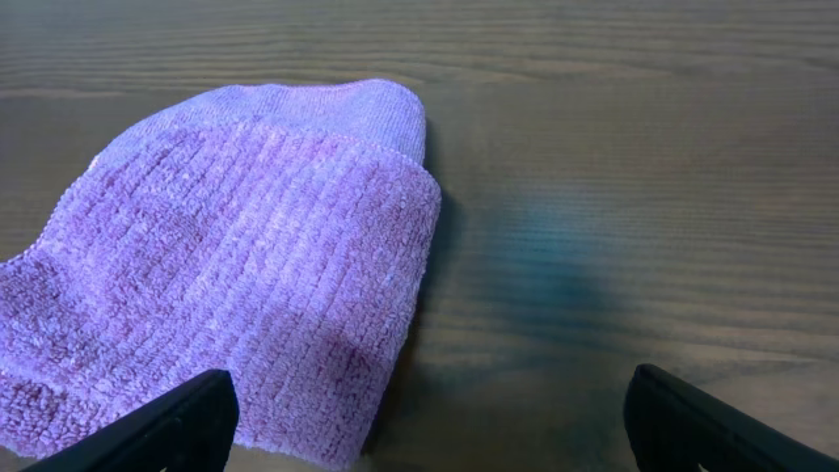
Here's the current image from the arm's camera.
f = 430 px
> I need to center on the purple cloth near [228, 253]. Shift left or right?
left
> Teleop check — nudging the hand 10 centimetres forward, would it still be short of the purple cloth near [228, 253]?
no
